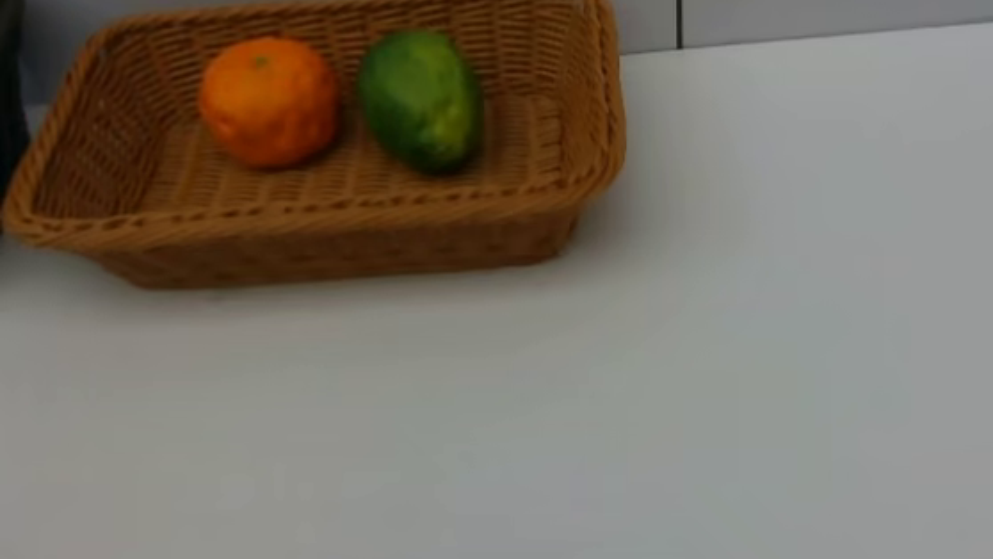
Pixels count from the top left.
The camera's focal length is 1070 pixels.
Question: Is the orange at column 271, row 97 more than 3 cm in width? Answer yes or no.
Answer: Yes.

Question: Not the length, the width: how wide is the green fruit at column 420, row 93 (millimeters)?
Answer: Approximately 63 mm.

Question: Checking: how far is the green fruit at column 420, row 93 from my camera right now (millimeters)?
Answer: Approximately 557 mm.

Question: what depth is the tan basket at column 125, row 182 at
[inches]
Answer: Approximately 23.1 in.

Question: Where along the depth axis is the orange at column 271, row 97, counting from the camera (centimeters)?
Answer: Approximately 56.9 cm.

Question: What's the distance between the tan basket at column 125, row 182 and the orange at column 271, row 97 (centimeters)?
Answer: Approximately 9.6 cm.

